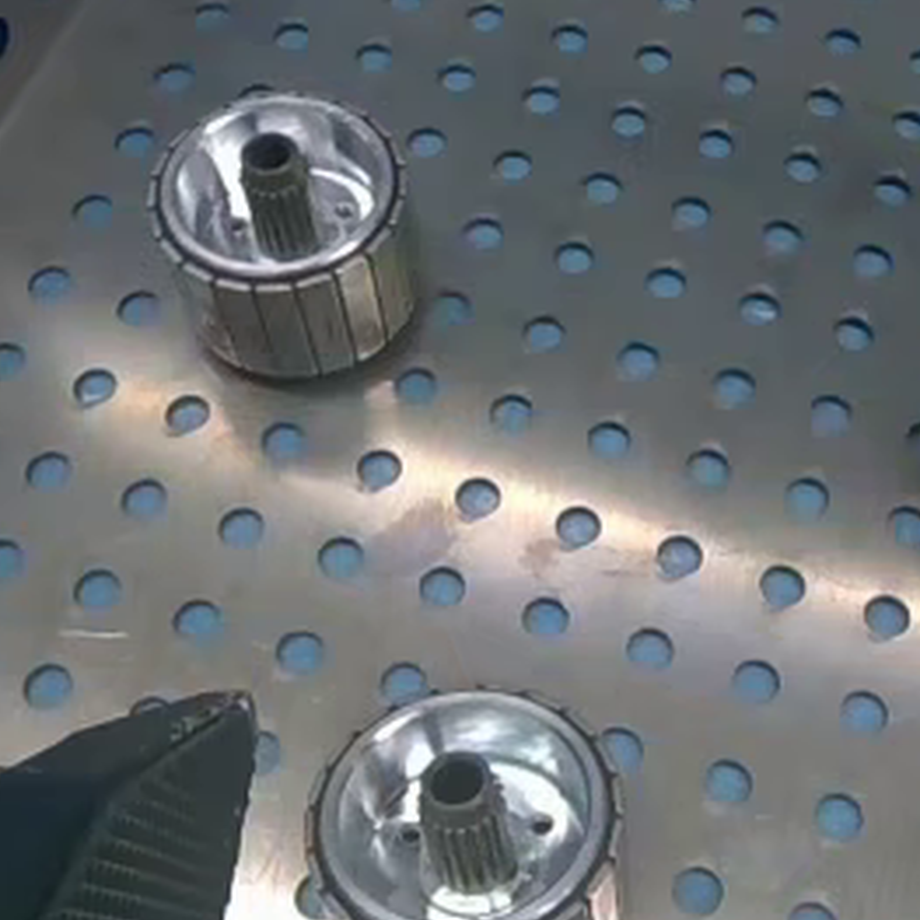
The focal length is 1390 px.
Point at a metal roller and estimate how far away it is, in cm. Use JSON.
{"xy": [281, 201], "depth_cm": 19.6}
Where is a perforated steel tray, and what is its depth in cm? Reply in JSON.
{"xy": [764, 50], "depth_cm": 25.8}
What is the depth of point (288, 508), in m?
0.210
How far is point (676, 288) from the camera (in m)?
0.236
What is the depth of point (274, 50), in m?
0.250
